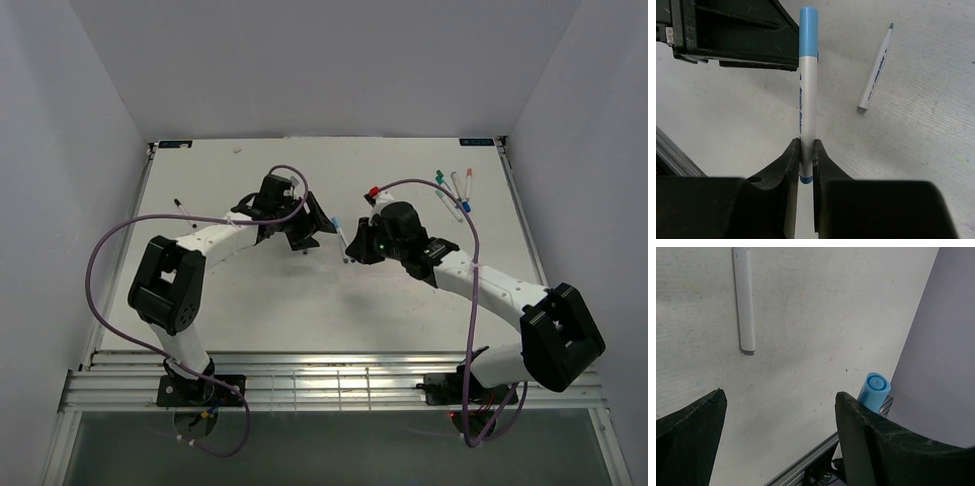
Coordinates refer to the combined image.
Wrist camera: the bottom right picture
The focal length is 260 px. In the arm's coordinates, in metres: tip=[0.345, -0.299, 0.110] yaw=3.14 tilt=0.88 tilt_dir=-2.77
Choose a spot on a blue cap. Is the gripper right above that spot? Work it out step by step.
Blue cap: at (873, 391)
Spot straight below the gripper: (694, 345)
Error right in the image ≈ 0.015 m
Error up in the image ≈ 0.021 m (measured in the arm's xy plane; from this camera angle, the point appears below the landing spot)
Image right, in the arm's axes = (cos(yaw), sin(yaw)) = (cos(3.14), sin(3.14)) = (-1.000, 0.002)
Image up, in the arm's axes = (-sin(yaw), cos(yaw)) = (-0.002, -1.000)
Move = error right × image right + error up × image up = 0.015 × (-1.000, 0.002) + 0.021 × (-0.002, -1.000) = (-0.015, -0.021) m
Target = tip + move = (0.345, -0.299) + (-0.015, -0.021) = (0.330, -0.320) m
Distance to move = √((-0.015)² + (-0.021)²) = 0.026 m
Lined up (within 0.02 m)? 0.026 ≥ 0.02, so no
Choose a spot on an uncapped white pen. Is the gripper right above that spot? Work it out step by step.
Uncapped white pen: at (743, 288)
Spot straight below the gripper: (694, 345)
Error right in the image ≈ 0.047 m
Error up in the image ≈ 0.036 m
Image right, in the arm's axes = (cos(yaw), sin(yaw)) = (cos(3.14), sin(3.14)) = (-1.000, 0.002)
Image up, in the arm's axes = (-sin(yaw), cos(yaw)) = (-0.002, -1.000)
Move = error right × image right + error up × image up = 0.047 × (-1.000, 0.002) + 0.036 × (-0.002, -1.000) = (-0.047, -0.036) m
Target = tip + move = (0.345, -0.299) + (-0.047, -0.036) = (0.298, -0.335) m
Distance to move = √((-0.047)² + (-0.036)²) = 0.059 m
Lined up (within 0.02 m)? 0.059 ≥ 0.02, so no
